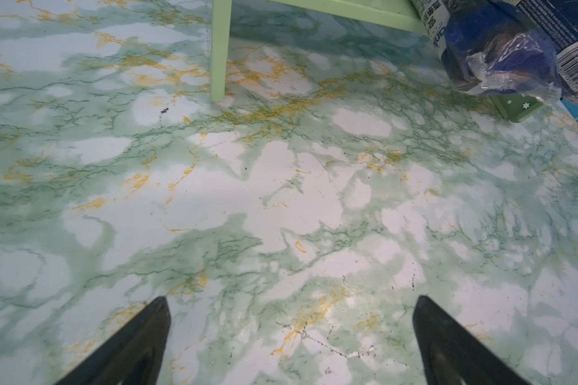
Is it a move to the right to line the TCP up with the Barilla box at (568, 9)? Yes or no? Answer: Yes.
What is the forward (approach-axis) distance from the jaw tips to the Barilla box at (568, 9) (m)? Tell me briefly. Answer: Approx. 0.206m.
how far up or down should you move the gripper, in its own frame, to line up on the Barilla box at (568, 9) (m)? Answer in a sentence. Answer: Nudge it 0.106m up.
